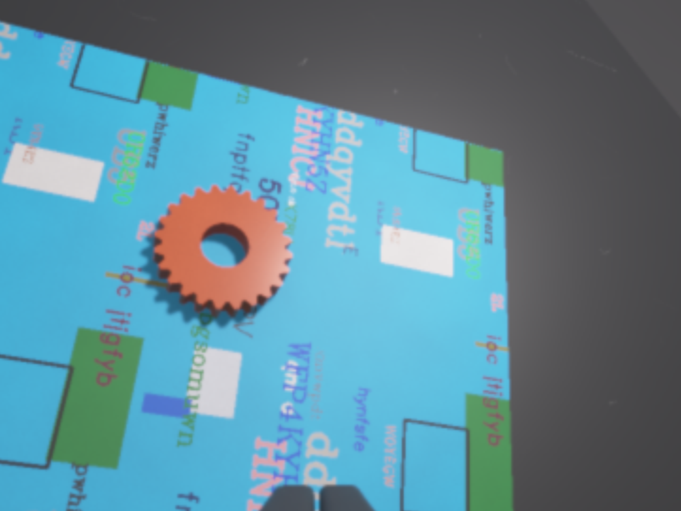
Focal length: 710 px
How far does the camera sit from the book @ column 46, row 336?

18.8 centimeters

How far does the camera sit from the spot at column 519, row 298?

26.1 centimeters

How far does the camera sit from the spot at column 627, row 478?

24.2 centimeters

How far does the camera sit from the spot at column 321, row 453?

19.7 centimeters

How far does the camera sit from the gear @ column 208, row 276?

20.2 centimeters

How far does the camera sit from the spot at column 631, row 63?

33.8 centimeters

